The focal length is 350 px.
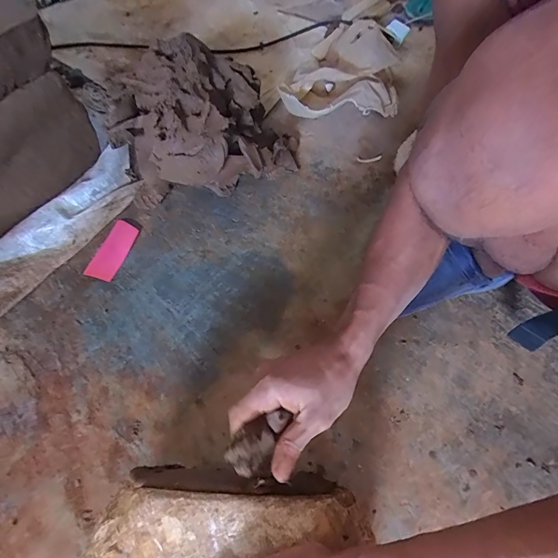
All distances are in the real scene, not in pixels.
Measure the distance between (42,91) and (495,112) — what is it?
602 mm

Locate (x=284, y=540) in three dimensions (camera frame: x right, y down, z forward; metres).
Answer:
(0.005, 0.225, 0.300)

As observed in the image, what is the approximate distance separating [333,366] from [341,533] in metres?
0.146

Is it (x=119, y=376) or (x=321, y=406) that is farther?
(x=119, y=376)

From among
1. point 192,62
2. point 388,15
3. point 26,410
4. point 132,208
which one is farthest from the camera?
point 388,15

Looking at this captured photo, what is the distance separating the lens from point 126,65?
0.770m

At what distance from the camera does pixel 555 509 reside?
0.238m

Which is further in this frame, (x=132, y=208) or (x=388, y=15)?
(x=388, y=15)

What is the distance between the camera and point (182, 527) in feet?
0.982

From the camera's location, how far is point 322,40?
0.778 metres

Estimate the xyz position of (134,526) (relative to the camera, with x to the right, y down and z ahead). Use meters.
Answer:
(-0.124, 0.213, 0.301)

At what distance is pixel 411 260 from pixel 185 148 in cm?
36.2

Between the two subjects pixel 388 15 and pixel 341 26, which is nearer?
pixel 341 26

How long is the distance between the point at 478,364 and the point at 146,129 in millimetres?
627

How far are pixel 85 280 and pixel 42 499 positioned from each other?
29.2cm

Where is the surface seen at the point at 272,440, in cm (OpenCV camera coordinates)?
(-0.6, 16.0, 34.5)

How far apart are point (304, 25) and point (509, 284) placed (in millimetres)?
733

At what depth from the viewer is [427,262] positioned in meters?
0.389

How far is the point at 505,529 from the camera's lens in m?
0.243

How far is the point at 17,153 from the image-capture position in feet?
1.662

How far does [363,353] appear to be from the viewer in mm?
349

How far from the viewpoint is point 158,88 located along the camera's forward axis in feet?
1.761

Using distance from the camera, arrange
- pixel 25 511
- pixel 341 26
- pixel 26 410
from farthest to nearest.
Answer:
pixel 341 26 → pixel 26 410 → pixel 25 511
